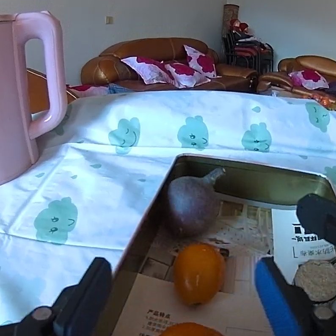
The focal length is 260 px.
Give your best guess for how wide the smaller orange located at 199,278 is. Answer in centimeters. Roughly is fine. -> 3 centimetres
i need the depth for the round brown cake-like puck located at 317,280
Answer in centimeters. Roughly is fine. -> 14 centimetres
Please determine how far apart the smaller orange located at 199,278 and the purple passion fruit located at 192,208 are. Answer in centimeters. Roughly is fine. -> 6 centimetres
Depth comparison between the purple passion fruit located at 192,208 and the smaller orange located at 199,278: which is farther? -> The purple passion fruit
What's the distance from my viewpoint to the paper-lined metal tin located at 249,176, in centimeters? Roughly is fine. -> 24 centimetres
